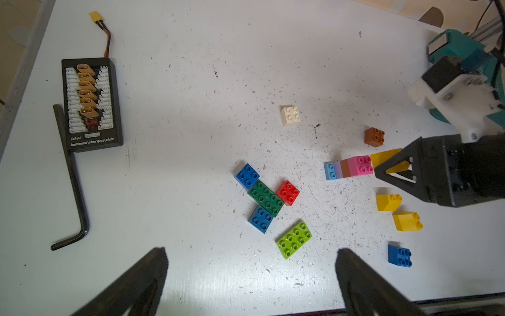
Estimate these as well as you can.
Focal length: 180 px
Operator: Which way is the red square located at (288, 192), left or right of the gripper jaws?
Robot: right
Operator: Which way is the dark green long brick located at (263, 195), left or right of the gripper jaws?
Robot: right
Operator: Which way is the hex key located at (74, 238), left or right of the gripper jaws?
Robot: left
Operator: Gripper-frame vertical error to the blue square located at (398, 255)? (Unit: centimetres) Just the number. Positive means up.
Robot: -22.4
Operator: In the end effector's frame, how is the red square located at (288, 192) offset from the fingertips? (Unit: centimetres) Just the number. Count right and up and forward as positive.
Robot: (6.7, -10.9, 19.6)
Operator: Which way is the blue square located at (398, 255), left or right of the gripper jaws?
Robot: right
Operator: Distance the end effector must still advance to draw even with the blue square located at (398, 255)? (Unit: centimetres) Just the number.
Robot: 16.2
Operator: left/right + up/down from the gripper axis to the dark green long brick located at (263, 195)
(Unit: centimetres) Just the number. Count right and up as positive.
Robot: (2.2, -11.0)
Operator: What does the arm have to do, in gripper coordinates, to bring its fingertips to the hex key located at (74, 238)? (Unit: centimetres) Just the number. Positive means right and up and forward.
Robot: (-25.1, -12.0, 11.2)
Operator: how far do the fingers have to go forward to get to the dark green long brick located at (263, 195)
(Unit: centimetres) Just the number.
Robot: 18.9
